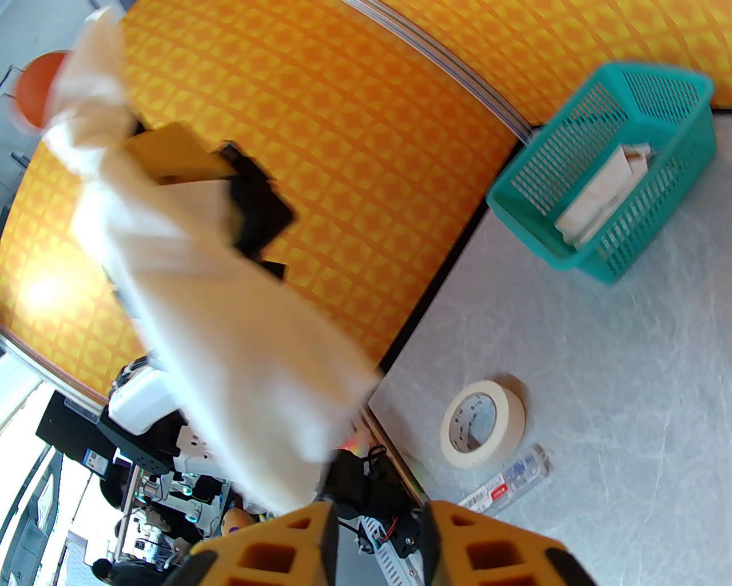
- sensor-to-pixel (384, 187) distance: 29 in.
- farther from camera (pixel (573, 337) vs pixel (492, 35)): Pixel (492, 35).
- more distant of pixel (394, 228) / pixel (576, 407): Pixel (394, 228).
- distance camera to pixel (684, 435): 10 in.
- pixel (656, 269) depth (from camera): 14 in.
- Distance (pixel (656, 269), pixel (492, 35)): 20 in.
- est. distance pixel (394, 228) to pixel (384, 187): 3 in.
